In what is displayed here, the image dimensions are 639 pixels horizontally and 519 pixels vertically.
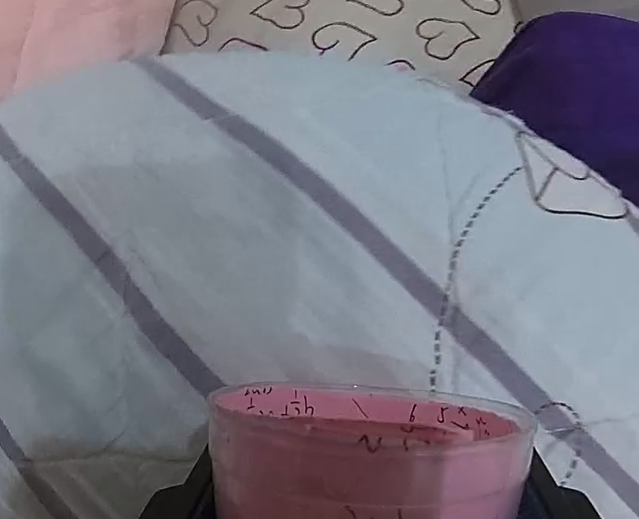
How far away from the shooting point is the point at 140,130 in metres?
0.159

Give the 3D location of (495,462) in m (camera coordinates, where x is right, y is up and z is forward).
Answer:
(0.028, -0.032, 0.072)

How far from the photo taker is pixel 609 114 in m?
0.313

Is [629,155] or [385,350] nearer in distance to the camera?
[385,350]

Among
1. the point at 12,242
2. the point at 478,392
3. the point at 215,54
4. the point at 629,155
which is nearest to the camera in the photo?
the point at 478,392

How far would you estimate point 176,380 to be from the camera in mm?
137

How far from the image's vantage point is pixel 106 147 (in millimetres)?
158

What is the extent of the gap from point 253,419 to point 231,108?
0.113m

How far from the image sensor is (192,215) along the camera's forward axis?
0.149 meters

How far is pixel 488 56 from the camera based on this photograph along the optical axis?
2.094 feet

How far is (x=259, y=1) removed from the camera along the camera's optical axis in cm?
70.1

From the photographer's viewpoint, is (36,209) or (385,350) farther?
(36,209)

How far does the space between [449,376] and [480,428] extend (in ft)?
0.097

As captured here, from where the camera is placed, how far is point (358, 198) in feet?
0.478

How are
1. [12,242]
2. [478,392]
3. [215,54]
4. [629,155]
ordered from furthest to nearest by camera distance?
[629,155]
[215,54]
[12,242]
[478,392]

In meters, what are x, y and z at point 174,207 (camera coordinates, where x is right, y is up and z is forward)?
(-0.045, 0.017, 0.150)

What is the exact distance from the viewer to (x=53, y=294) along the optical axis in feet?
0.480

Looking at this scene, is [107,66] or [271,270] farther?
[107,66]

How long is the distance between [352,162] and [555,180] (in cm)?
6.4

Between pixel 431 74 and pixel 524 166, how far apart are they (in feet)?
1.780

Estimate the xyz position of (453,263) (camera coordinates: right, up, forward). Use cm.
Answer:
(3.8, -0.1, 13.9)

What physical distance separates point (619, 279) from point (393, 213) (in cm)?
7.3

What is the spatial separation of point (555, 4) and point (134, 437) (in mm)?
723
